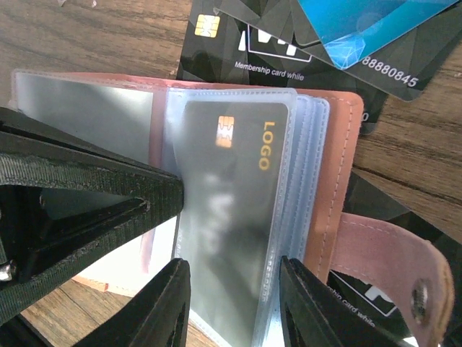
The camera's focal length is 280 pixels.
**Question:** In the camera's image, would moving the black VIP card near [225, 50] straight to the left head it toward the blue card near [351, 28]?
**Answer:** no

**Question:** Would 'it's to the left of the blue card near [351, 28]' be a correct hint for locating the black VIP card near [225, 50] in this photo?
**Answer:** yes

